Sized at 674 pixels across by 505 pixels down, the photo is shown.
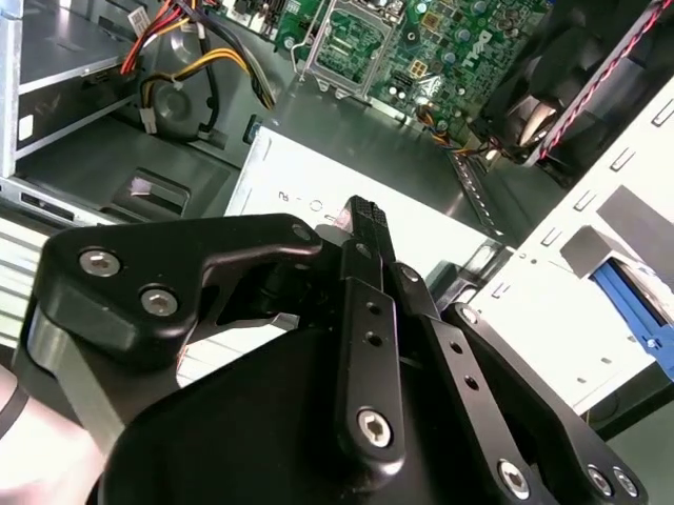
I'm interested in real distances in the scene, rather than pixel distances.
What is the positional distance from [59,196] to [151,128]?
14.3 cm

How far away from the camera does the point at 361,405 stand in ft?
0.22

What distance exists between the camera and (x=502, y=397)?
0.10 meters

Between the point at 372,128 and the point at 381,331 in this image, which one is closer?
the point at 381,331

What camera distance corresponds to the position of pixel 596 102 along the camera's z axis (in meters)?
0.18

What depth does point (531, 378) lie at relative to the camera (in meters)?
0.10

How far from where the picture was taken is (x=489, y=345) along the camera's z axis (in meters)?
0.11

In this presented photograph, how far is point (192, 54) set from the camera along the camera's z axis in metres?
0.32

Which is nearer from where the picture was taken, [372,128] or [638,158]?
[638,158]

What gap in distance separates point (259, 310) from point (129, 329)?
4.1 cm

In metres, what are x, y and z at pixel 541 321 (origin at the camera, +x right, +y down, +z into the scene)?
(0.226, 0.078, 0.454)

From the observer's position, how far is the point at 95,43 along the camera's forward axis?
27.4cm

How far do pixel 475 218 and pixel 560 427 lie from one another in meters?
0.16

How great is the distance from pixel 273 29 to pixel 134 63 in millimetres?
97

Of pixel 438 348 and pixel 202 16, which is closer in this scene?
pixel 438 348

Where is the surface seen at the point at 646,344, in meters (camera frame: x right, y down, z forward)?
(0.224, 0.068, 0.297)

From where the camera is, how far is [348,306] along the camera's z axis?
0.09 m

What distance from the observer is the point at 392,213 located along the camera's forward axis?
0.21 m

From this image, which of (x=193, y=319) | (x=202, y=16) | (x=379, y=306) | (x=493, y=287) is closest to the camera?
(x=193, y=319)

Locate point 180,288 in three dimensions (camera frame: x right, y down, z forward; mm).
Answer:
(-29, 7, 77)

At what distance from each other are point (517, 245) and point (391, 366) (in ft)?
0.56

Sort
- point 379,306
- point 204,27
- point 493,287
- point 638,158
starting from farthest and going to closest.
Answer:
point 204,27 > point 493,287 > point 638,158 > point 379,306

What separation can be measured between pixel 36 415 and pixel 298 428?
445 mm
